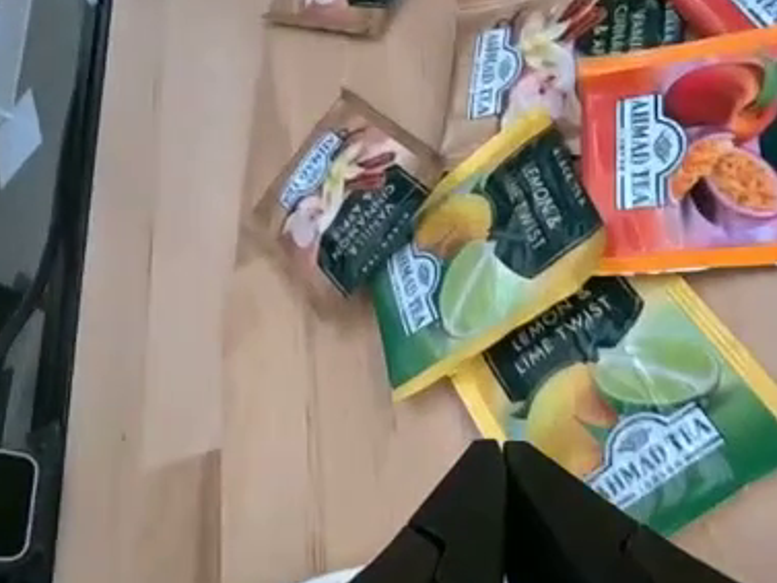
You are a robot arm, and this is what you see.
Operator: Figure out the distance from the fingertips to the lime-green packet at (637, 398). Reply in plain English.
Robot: About 0.062 m straight-line.
